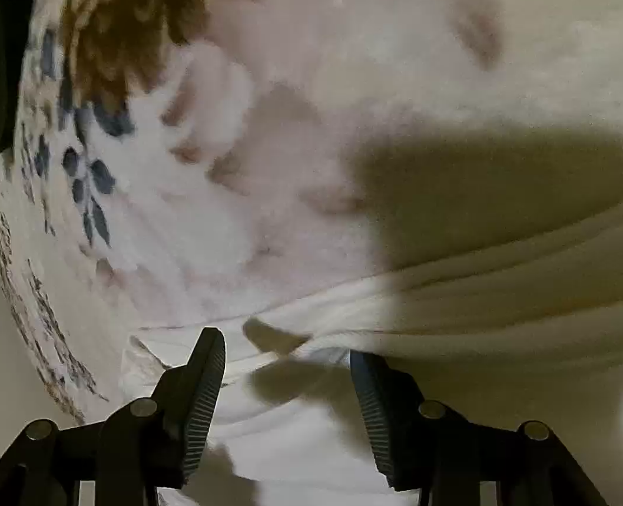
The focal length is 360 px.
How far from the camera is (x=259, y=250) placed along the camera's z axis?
0.124 m

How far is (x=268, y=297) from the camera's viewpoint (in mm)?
129

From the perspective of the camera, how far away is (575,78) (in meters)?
0.054

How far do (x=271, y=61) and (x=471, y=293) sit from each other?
0.267ft

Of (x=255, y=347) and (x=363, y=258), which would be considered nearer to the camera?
(x=363, y=258)

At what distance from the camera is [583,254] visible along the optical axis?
6.5 centimetres

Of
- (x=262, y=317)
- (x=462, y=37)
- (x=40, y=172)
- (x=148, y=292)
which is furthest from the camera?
(x=40, y=172)

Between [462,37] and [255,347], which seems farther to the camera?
[255,347]

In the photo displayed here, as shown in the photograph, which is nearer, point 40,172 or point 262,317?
point 262,317

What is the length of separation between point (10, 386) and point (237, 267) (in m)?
1.548

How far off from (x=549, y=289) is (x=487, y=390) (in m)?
0.036

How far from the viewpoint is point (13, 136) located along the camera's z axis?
0.291 metres

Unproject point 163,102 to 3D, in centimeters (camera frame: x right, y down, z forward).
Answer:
(-5.6, -5.8, 12.2)

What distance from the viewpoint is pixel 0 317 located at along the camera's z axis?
109.2 cm

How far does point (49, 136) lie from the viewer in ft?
0.698

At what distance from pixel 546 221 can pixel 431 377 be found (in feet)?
0.183

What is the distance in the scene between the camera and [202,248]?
0.466 feet

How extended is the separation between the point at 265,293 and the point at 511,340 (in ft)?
0.274

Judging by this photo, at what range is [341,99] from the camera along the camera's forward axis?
0.281 feet

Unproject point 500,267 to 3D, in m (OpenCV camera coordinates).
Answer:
(0.045, 0.004, 0.079)

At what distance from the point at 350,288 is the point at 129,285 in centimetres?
14.7

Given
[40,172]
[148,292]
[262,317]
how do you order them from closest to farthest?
1. [262,317]
2. [148,292]
3. [40,172]

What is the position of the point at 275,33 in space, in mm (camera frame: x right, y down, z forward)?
(-9, -60, 86)
